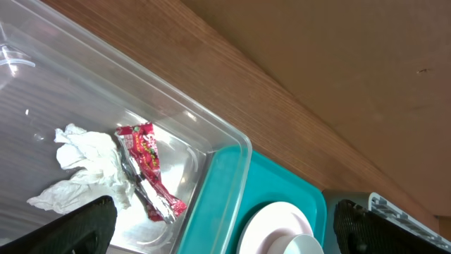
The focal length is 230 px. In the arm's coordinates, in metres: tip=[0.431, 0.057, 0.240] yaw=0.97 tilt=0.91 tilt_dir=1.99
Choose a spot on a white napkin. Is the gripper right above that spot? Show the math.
White napkin: at (88, 150)
Going straight down, the gripper lands at: (120, 197)
Gap right in the image ~ -0.042 m
Gap up in the image ~ 0.054 m
Image right, in the arm's axes = (cos(yaw), sin(yaw)) = (cos(0.97), sin(0.97)) = (0.565, 0.825)
Image up, in the arm's axes = (-sin(yaw), cos(yaw)) = (-0.825, 0.565)
Move = gap right * image right + gap up * image up = -0.042 * (0.565, 0.825) + 0.054 * (-0.825, 0.565) = (-0.068, -0.004) m
Target = tip + move = (0.431, 0.057) + (-0.068, -0.004) = (0.363, 0.053) m
Distance to move = sqrt((-0.068)**2 + (-0.004)**2) = 0.068 m
Lined up (within 0.02 m)? 0.068 >= 0.02, so no
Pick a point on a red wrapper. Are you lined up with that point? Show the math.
Red wrapper: at (138, 134)
Going straight down, the gripper lands at: (120, 197)
Gap right in the image ~ 0.010 m
Gap up in the image ~ 0.079 m
Image right, in the arm's axes = (cos(yaw), sin(yaw)) = (cos(0.97), sin(0.97)) = (0.565, 0.825)
Image up, in the arm's axes = (-sin(yaw), cos(yaw)) = (-0.825, 0.565)
Move = gap right * image right + gap up * image up = 0.010 * (0.565, 0.825) + 0.079 * (-0.825, 0.565) = (-0.060, 0.053) m
Target = tip + move = (0.431, 0.057) + (-0.060, 0.053) = (0.371, 0.110) m
Distance to move = sqrt((-0.060)**2 + 0.053**2) = 0.080 m
Lined up (within 0.02 m)? 0.080 >= 0.02, so no
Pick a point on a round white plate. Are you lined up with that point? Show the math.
Round white plate: at (279, 221)
Going straight down, the gripper lands at: (120, 197)
Gap right in the image ~ 0.281 m
Gap up in the image ~ -0.042 m
Image right, in the arm's axes = (cos(yaw), sin(yaw)) = (cos(0.97), sin(0.97)) = (0.565, 0.825)
Image up, in the arm's axes = (-sin(yaw), cos(yaw)) = (-0.825, 0.565)
Move = gap right * image right + gap up * image up = 0.281 * (0.565, 0.825) + (-0.042) * (-0.825, 0.565) = (0.193, 0.208) m
Target = tip + move = (0.431, 0.057) + (0.193, 0.208) = (0.624, 0.265) m
Distance to move = sqrt(0.193**2 + 0.208**2) = 0.284 m
Lined up (within 0.02 m)? 0.284 >= 0.02, so no
